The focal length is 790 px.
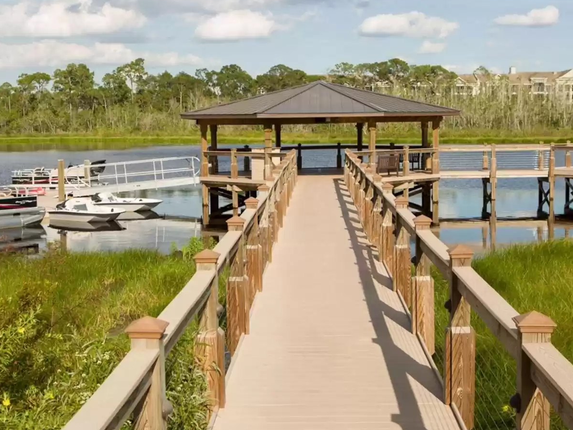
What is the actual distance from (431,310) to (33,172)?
31094 mm

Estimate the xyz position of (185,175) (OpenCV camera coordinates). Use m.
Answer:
(-6.22, -2.46, 48.57)

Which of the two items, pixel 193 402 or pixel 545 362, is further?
pixel 193 402

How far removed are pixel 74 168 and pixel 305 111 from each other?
15109 mm

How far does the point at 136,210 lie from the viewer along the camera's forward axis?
30.2 meters

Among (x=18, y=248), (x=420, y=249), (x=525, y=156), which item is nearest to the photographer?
(x=420, y=249)

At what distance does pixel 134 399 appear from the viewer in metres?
2.87

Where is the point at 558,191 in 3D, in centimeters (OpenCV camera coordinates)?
(1178, -100, 3454)

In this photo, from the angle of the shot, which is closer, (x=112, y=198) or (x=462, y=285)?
(x=462, y=285)

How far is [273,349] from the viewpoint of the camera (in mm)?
6187

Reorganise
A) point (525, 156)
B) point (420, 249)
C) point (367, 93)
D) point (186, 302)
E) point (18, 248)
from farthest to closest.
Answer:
point (525, 156)
point (367, 93)
point (18, 248)
point (420, 249)
point (186, 302)

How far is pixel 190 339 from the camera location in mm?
6076

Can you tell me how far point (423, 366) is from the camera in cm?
570

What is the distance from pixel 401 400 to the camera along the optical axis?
5.03m

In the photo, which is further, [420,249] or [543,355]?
[420,249]

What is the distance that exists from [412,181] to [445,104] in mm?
55375

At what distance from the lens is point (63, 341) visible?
7995 millimetres

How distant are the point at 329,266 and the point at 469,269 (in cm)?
497

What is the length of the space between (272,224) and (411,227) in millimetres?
4604

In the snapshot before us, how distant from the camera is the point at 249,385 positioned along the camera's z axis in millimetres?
5322

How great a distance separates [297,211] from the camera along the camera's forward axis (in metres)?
15.7

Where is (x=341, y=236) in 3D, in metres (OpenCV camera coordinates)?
(0.84, 0.33, 12.09)

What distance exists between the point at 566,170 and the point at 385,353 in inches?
923
